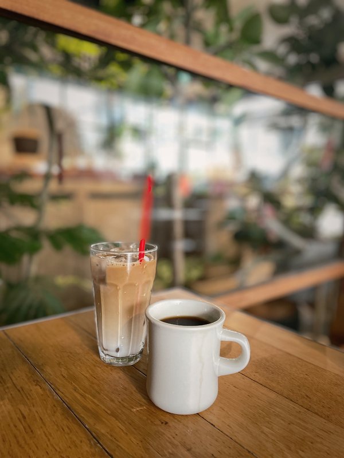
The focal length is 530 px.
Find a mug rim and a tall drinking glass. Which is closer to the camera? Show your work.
Mug rim: pixel (184, 327), depth: about 53.3 cm
Tall drinking glass: pixel (121, 299), depth: about 63.0 cm
Compare the depths: 53.3 < 63.0
Answer: mug rim
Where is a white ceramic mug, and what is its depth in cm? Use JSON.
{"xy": [188, 356], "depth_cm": 53.5}
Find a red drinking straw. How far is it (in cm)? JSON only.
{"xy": [145, 216], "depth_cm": 69.3}
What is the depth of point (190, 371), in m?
0.536
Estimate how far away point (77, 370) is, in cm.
61.5
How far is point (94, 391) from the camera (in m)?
0.573
